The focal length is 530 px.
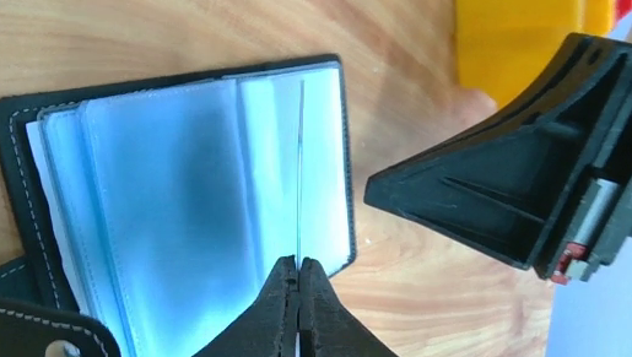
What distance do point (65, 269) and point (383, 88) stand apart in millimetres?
198

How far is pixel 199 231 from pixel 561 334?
0.702 meters

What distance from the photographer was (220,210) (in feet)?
0.623

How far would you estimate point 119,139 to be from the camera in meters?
0.155

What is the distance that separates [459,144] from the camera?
0.238 metres

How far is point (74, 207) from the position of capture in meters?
0.144

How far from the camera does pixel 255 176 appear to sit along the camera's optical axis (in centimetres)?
20.3

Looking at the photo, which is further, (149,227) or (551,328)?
(551,328)

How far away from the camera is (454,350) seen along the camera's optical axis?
1.370 ft

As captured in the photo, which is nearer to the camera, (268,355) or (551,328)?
(268,355)

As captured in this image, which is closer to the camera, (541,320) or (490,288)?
(490,288)

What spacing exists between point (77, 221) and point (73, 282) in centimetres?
1.7

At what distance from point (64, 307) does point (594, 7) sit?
1.338 ft

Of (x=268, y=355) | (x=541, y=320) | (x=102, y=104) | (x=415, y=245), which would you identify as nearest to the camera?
(x=268, y=355)

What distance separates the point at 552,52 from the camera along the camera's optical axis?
324 mm

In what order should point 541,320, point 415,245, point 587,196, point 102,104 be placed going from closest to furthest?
point 102,104, point 587,196, point 415,245, point 541,320

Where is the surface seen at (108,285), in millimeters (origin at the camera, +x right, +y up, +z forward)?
(-61, -32, 153)

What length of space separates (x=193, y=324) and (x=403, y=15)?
0.688ft

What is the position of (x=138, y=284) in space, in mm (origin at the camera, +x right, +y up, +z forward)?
(-55, -32, 160)

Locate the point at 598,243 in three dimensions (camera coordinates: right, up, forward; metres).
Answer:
(0.114, -0.027, 0.215)

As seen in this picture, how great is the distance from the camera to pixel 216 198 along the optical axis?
0.189m

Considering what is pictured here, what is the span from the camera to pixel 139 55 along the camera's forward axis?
0.167 m

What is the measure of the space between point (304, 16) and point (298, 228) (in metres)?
0.092
